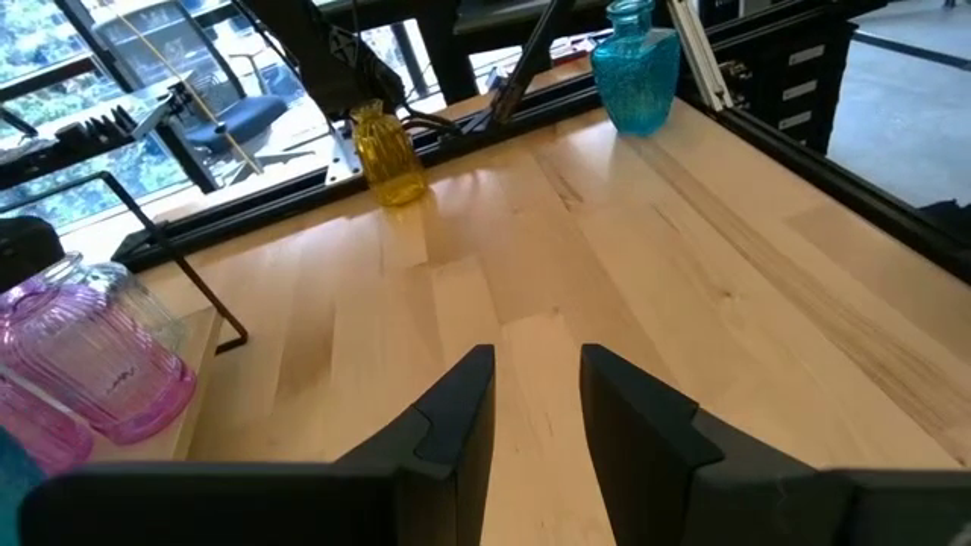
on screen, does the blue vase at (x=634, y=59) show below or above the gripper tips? above
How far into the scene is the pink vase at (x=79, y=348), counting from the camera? 28.6cm
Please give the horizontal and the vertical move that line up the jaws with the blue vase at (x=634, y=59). 12.9cm right, then 9.3cm up
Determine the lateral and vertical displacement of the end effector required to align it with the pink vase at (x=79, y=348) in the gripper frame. 25.2cm left, then 8.1cm down
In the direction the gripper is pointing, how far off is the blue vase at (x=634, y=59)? 42.0cm
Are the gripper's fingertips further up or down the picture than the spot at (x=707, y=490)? up
